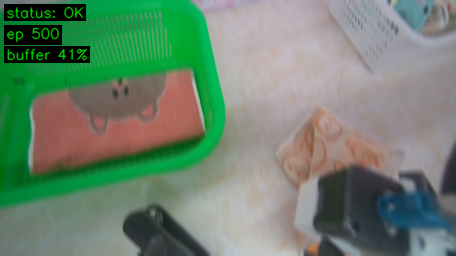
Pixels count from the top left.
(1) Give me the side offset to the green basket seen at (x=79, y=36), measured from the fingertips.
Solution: 0.254 meters to the left
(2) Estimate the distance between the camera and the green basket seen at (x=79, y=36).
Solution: 0.276 meters
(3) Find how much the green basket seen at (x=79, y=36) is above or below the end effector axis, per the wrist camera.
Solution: 0.117 meters up
